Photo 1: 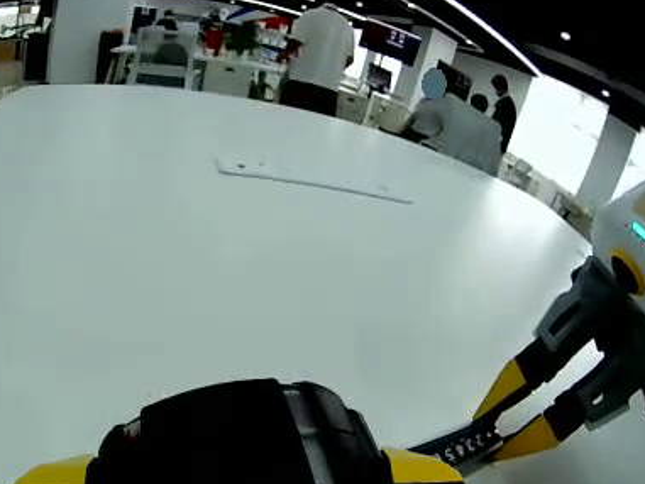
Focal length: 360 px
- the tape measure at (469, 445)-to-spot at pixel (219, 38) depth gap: 112.3 inches
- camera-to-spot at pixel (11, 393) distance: 4.3 inches
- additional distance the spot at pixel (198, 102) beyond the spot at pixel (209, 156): 11.3 inches
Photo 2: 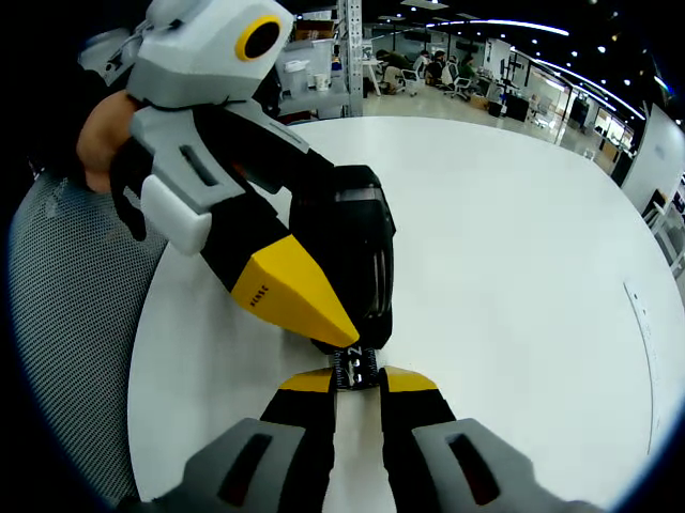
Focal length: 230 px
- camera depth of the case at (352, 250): 3.3 inches
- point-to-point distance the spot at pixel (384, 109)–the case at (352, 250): 129.6 inches
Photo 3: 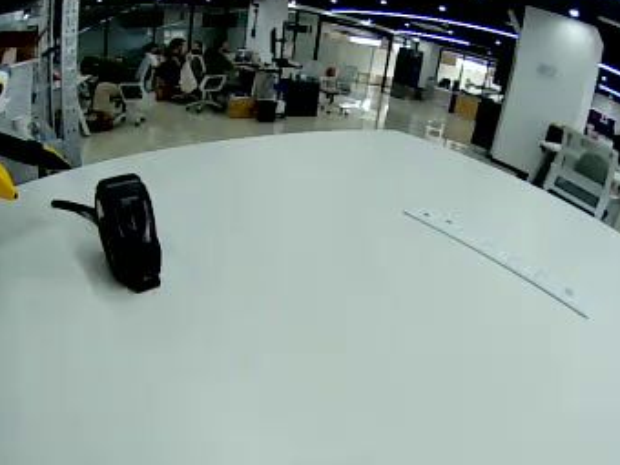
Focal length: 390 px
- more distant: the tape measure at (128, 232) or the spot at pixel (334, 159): the spot at pixel (334, 159)
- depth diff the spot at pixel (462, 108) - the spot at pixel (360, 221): 208.4 inches
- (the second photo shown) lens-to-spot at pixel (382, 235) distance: 3.4 inches
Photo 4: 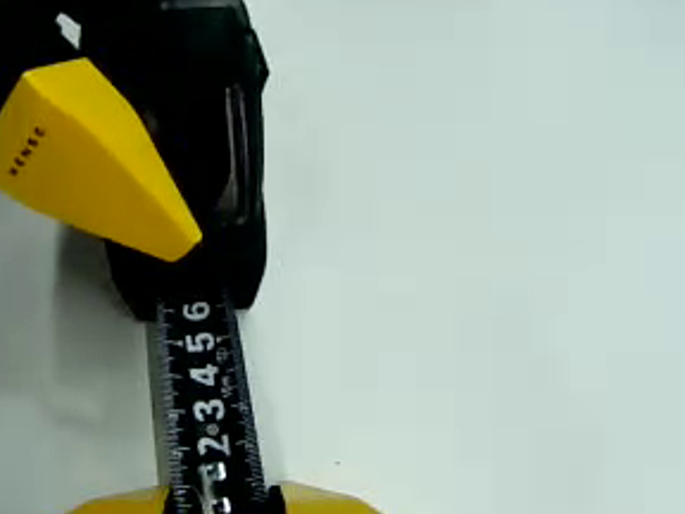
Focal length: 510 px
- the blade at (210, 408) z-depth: 4.6 inches
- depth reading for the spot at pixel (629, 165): 9.5 inches
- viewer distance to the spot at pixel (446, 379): 6.1 inches
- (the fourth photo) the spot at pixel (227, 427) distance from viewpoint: 4.5 inches
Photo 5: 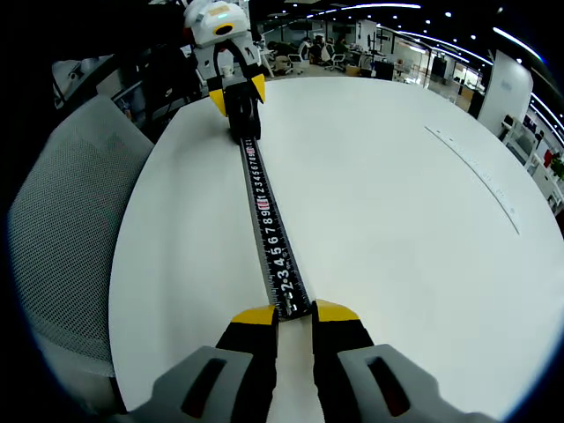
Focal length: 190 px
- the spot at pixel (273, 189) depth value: 7.8 inches
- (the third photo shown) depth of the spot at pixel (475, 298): 14.9 inches
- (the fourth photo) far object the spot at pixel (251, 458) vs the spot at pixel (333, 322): the spot at pixel (333, 322)
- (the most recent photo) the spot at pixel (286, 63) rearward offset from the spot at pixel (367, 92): 108.3 inches
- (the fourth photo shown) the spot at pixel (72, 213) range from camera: 3.6 inches
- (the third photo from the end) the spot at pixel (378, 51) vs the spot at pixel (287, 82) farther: the spot at pixel (378, 51)
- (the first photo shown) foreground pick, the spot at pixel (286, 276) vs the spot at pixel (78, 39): the spot at pixel (286, 276)
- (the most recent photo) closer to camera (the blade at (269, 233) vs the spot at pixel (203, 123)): the blade at (269, 233)
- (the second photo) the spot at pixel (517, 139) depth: 14.4 inches
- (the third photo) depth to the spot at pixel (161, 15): 217.9 inches
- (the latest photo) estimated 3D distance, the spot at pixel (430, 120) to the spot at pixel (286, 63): 169.9 inches
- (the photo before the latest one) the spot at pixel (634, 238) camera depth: 8.3 inches
